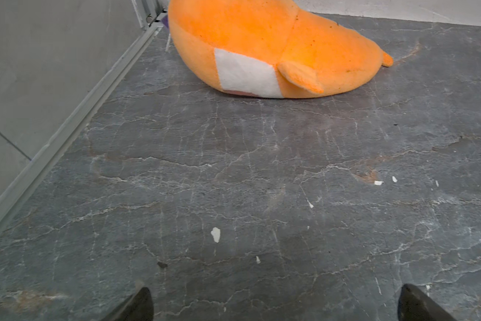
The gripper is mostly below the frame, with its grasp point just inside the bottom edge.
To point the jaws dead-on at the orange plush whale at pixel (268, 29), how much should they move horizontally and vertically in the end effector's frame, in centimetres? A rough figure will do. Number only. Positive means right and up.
-1, 9

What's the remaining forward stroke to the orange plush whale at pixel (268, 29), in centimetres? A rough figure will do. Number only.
16

